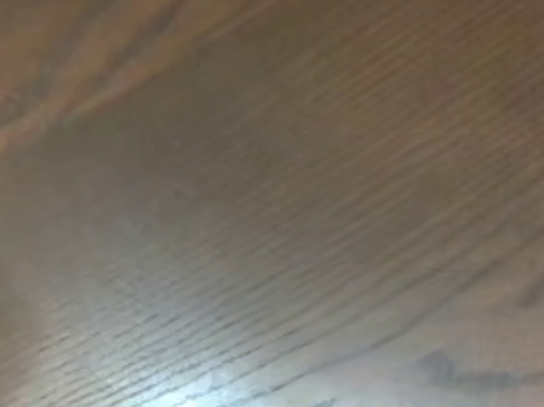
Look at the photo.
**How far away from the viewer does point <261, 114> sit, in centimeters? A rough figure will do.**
Approx. 32 centimeters.

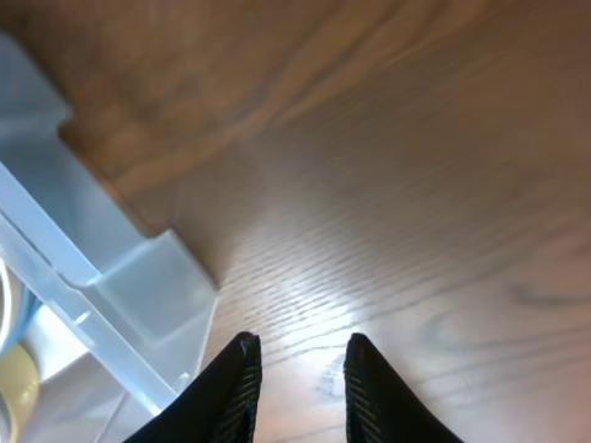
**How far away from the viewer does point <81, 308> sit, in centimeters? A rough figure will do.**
Approx. 18 centimeters.

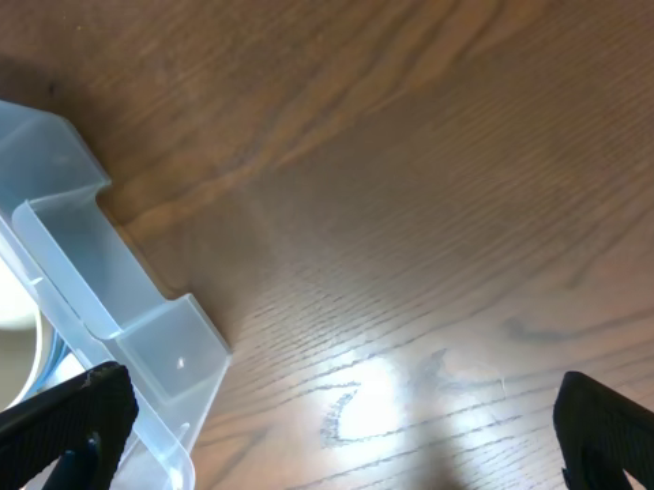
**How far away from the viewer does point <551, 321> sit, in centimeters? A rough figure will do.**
Approx. 32 centimeters.

